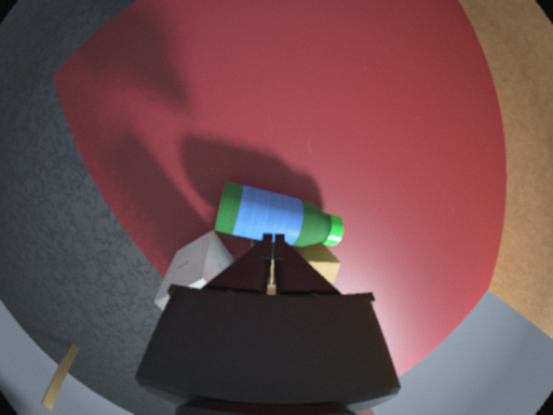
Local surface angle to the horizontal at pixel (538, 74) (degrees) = 90 degrees
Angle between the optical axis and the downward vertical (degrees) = 20 degrees
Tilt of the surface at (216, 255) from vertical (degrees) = 0 degrees
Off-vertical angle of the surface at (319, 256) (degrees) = 1 degree
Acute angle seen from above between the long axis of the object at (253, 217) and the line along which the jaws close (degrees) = 14 degrees
